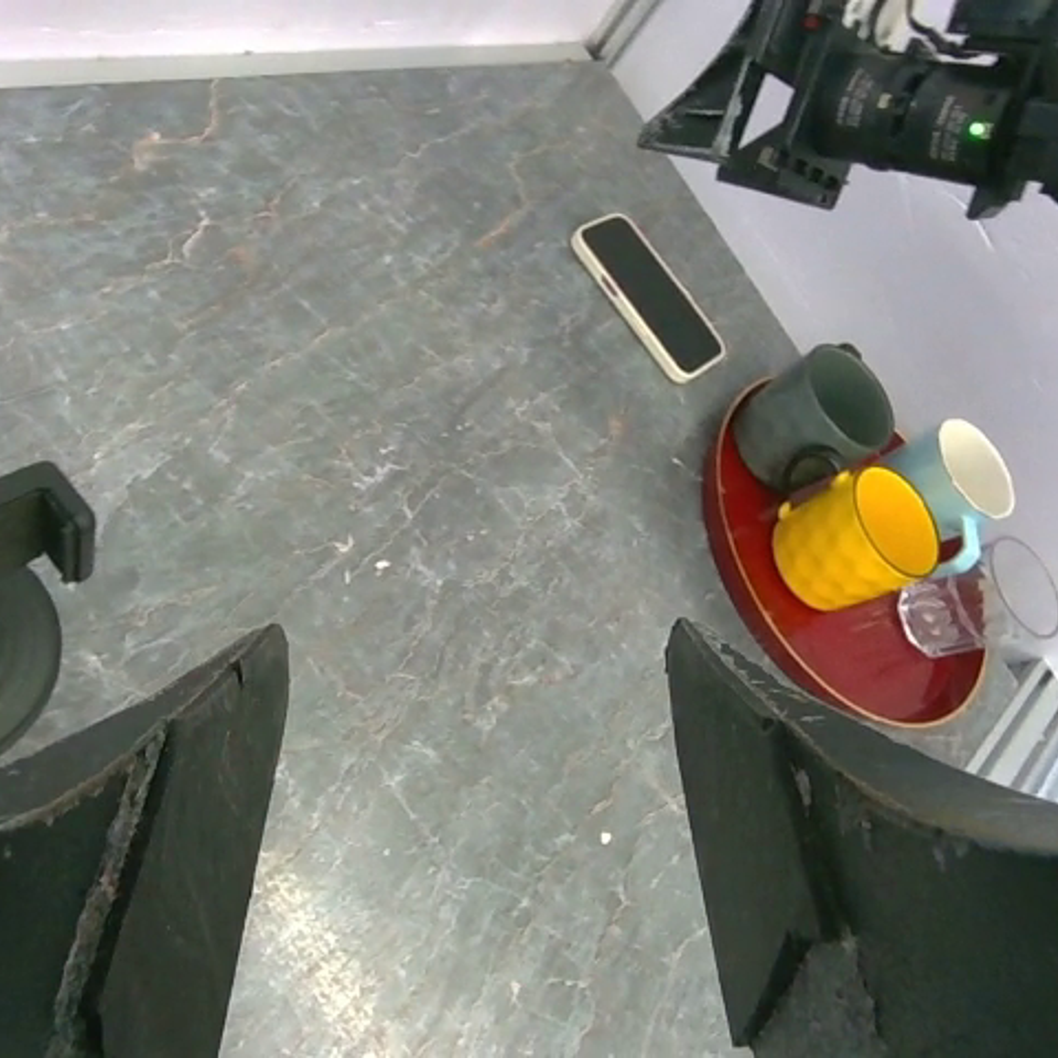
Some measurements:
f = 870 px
In reality, the mug is 11.3 cm wide.
Seen from the camera, the table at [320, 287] lies at a depth of 55.3 cm.
Going straight from the plate at [792, 642] to the mug at [854, 538] covers 9.1 cm.
The mug sits 59.1 cm from the camera.
